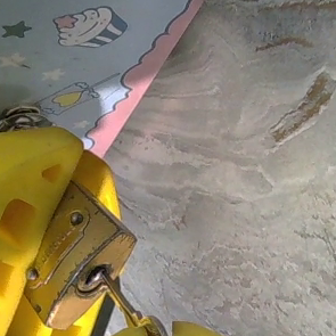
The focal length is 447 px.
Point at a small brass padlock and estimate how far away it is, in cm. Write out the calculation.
Pixel: (71, 250)
Endpoints: (47, 325), (105, 208)
Size in pixels = √((105 − 47)² + (325 − 208)²) = 131 px
True size ≈ 3.1 cm
Distance = focal length × true size ÷ size in pixels = 447 × 3.1 ÷ 131 = 10.6 cm
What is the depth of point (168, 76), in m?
0.153
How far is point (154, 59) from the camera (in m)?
0.132
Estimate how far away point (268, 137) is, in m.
0.115
